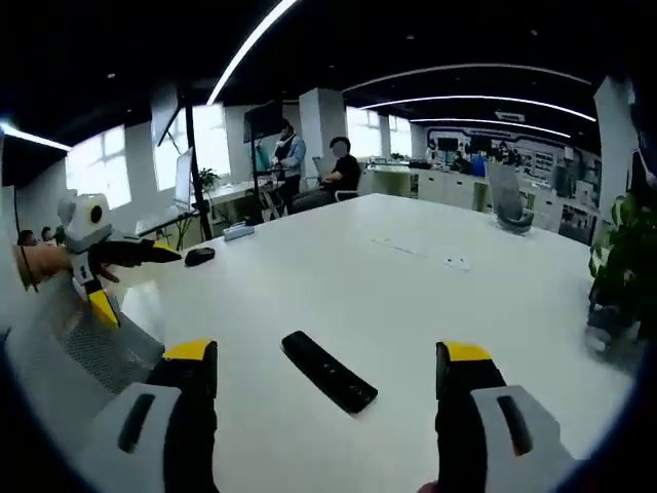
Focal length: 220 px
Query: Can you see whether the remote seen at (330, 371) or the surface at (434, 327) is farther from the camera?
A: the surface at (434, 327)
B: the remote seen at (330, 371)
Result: A
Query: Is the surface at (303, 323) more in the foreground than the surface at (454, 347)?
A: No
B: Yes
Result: A
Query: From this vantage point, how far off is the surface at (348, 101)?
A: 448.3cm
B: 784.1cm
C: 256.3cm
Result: A
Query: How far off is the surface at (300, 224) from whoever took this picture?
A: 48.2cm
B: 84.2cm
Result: B
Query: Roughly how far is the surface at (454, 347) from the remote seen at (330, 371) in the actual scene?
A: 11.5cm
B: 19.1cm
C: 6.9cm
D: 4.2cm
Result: B
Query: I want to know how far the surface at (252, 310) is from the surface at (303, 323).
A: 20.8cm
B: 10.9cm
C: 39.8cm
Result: B
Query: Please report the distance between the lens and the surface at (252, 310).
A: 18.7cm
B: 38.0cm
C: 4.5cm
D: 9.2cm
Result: B
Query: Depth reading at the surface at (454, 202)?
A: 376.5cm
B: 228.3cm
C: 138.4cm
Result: B
